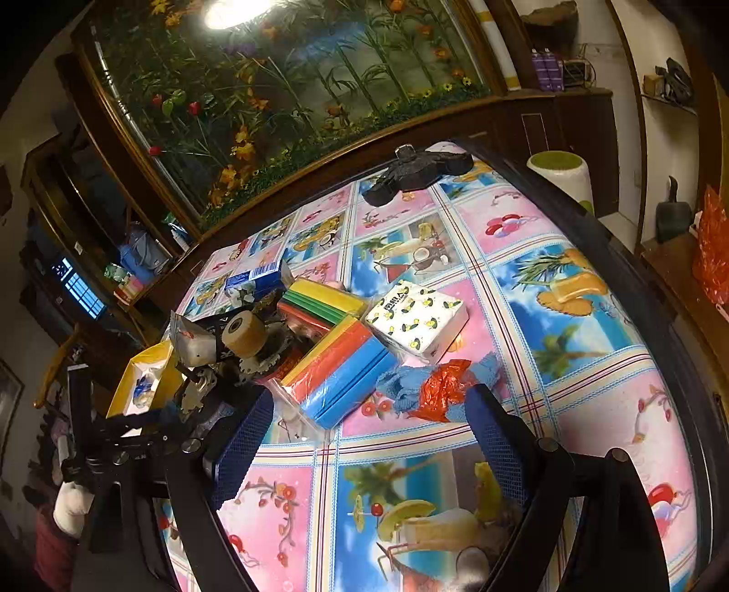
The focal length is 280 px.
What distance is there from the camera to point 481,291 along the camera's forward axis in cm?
23.0

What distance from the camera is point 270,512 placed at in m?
0.172

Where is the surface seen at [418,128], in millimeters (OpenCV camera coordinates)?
(214, -813, 1034)

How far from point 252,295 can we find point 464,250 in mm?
228

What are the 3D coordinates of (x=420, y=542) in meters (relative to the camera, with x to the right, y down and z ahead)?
(0.030, 0.135, 0.122)

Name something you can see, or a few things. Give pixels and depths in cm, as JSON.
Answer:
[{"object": "red plastic bag", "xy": [440, 387], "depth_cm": 16.1}, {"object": "light blue cloth", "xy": [401, 383], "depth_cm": 18.0}, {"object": "lemon-print tissue pack", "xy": [417, 317], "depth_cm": 21.3}]

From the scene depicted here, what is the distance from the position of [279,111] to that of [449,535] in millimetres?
1486

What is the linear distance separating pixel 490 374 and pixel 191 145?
166.2 centimetres

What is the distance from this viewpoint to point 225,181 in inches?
48.44

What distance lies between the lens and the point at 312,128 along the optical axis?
1111 millimetres

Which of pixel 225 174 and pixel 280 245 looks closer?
pixel 280 245

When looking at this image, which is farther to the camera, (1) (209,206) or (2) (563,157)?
(1) (209,206)

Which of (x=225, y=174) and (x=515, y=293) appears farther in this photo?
(x=225, y=174)

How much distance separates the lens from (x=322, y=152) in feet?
3.839

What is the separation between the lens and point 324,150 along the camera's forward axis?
116.4 centimetres

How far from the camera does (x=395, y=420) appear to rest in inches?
7.50

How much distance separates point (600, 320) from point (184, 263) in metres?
1.814

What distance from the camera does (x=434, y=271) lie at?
0.914 feet
